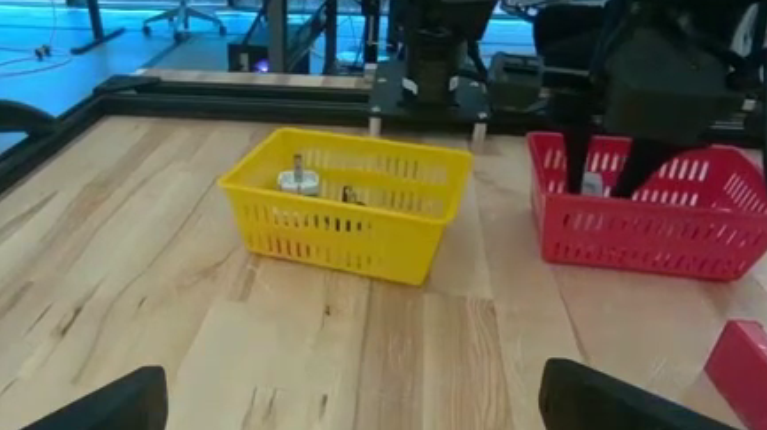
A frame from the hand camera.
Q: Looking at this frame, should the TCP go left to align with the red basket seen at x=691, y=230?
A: No
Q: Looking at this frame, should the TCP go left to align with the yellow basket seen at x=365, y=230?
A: No
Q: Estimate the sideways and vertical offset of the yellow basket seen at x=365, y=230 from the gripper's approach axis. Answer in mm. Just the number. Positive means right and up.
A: 25, -37
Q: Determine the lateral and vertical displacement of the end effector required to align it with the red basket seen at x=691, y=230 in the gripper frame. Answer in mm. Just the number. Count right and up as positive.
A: 229, -35
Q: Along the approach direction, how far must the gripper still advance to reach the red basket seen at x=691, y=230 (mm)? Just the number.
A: 251
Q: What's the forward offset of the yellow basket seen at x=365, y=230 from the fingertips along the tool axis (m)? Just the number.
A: 0.255
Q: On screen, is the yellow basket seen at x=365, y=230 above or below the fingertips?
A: Above
